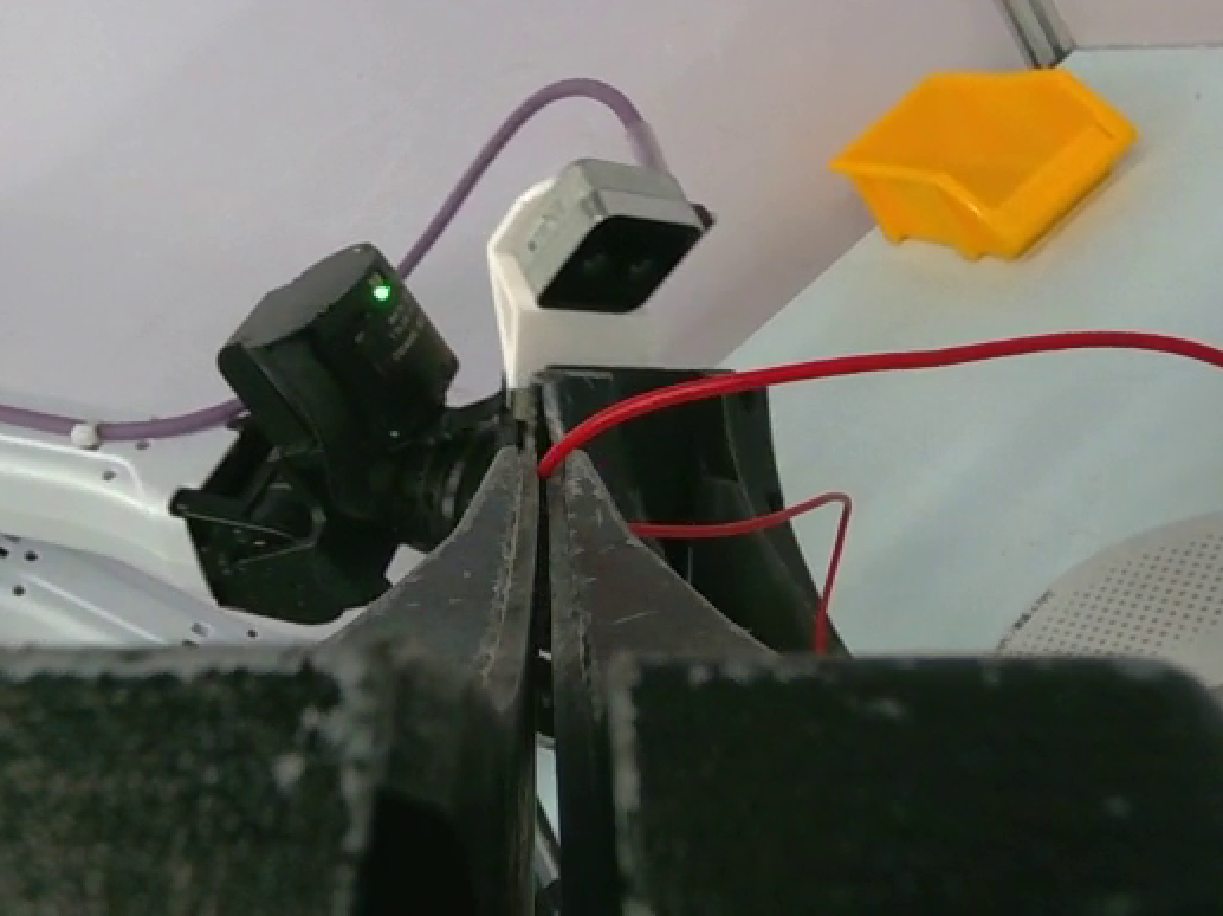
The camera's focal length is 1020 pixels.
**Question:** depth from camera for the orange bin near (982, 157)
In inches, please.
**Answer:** roughly 30.6 inches

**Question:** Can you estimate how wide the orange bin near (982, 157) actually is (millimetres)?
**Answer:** roughly 172 millimetres

